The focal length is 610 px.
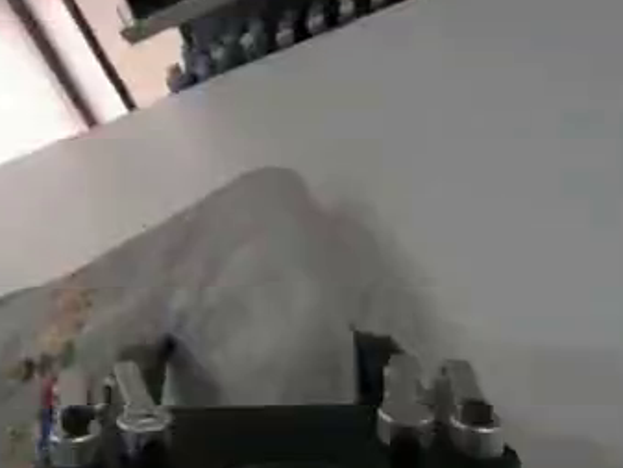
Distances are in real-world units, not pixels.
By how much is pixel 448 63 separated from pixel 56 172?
1.176ft

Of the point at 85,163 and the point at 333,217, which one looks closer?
the point at 333,217

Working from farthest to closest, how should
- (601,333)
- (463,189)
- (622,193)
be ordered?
(463,189) → (622,193) → (601,333)

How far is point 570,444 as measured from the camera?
0.173 meters

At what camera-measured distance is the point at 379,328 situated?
23.3 centimetres

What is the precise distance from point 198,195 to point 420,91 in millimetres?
148

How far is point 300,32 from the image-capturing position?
4.344 feet

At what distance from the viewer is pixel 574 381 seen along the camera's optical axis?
186 millimetres

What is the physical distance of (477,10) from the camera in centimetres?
42.4

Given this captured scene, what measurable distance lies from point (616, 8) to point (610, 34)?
29 mm

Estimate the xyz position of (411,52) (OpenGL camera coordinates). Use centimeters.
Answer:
(6.5, 12.0, -41.5)

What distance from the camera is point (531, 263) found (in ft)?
0.753

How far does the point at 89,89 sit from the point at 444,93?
2.045 metres

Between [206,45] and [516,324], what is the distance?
4.848 ft

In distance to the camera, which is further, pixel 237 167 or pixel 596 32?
pixel 237 167

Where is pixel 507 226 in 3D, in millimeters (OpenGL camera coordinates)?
(76, 3, -249)

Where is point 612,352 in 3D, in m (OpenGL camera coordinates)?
(0.087, -0.034, -0.189)

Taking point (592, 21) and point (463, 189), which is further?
point (592, 21)

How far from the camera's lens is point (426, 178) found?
29.7 centimetres

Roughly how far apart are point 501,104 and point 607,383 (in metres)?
0.175

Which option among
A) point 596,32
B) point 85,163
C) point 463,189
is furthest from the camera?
point 85,163

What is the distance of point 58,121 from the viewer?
227.6 cm

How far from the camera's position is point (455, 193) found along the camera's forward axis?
0.914 ft
